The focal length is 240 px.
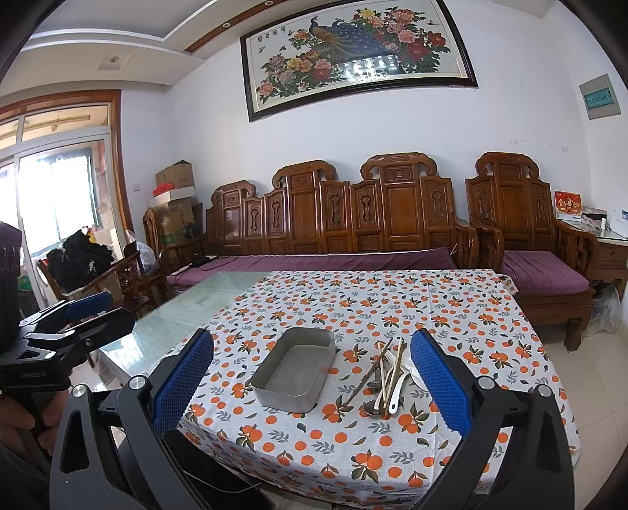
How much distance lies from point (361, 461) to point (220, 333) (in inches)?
21.67

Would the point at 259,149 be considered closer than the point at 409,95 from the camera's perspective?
No

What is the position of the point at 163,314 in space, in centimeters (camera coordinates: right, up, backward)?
(-62.4, -20.7, -85.4)

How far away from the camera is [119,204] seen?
178.6 cm

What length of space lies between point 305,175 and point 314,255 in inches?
23.86

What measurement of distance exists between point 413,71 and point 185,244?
2295mm

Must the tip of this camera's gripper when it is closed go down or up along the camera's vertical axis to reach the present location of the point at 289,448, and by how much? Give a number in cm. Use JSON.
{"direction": "down", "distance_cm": 26.2}

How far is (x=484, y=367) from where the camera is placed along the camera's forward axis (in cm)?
37.5

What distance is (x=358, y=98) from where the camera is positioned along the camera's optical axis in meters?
1.404

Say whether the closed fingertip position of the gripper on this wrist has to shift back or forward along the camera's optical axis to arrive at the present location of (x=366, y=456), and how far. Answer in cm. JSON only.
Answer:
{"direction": "forward", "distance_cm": 14.6}

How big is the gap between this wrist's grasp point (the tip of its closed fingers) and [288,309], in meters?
0.659

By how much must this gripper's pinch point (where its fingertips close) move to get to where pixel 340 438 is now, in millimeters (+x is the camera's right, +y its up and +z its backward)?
(45, -247, -191)

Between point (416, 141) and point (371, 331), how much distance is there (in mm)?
1381

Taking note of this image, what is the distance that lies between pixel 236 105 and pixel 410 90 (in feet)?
4.820

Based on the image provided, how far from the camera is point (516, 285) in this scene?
2.568ft

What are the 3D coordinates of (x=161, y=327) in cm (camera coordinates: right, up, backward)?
(-56.1, -23.2, -74.9)

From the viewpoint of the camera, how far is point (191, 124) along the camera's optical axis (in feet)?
6.561

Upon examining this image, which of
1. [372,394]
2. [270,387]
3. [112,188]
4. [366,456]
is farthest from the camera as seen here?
[112,188]

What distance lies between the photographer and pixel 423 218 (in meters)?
1.427

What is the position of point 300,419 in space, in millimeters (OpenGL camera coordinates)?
(-22, -277, -368)

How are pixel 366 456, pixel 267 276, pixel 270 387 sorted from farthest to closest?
pixel 267 276 → pixel 270 387 → pixel 366 456

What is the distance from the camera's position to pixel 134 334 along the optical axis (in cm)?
70.3

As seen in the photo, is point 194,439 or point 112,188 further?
point 112,188

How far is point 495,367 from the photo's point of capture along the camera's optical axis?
36.5cm

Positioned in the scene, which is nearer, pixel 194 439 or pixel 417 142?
pixel 194 439

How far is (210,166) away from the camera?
2.077 metres

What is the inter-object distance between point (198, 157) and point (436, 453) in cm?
267.8
